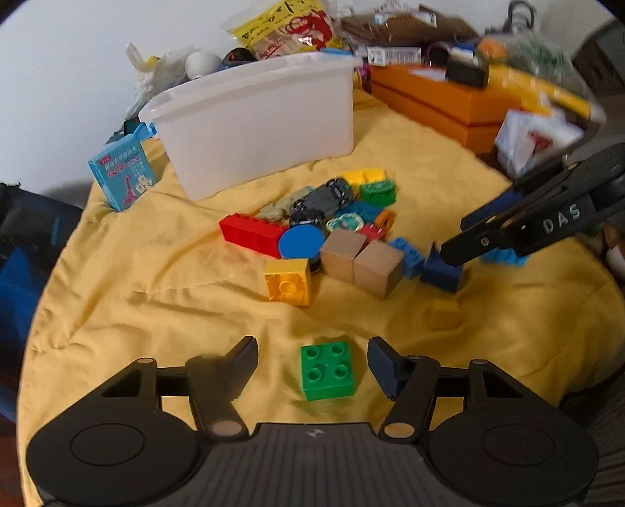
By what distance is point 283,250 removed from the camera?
0.243 m

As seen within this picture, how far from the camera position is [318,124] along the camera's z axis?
1.104ft

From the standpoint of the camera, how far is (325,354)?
0.579ft

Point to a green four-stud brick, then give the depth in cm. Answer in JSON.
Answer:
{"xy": [327, 371], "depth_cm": 16.9}

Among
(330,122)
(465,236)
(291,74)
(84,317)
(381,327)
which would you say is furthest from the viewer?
(330,122)

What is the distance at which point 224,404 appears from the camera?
0.228 feet

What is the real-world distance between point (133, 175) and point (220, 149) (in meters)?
0.180

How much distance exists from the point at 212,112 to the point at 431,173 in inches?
10.60

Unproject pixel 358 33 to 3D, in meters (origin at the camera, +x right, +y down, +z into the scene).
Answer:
(0.099, -0.533, 0.463)

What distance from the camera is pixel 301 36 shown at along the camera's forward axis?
0.514 m

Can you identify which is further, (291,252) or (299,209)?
(299,209)

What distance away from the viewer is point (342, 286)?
0.239m

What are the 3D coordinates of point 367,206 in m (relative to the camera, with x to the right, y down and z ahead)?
(0.054, -0.070, 0.278)

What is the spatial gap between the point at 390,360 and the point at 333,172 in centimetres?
30.2

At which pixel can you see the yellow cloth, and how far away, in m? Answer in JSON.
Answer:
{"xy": [156, 273], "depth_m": 0.266}

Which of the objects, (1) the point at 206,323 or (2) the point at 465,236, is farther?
(1) the point at 206,323

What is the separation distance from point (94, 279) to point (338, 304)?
0.283 meters

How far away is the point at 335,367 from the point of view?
0.168m

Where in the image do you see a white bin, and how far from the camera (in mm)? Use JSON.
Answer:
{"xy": [258, 125], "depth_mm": 308}

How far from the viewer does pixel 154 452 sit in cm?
4.7
